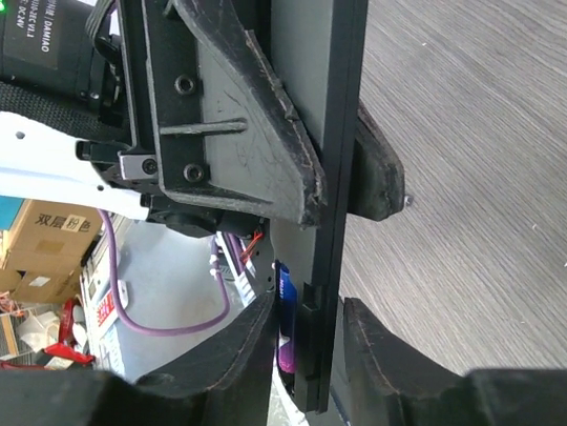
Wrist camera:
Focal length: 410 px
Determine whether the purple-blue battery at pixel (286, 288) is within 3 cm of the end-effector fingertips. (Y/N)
Y
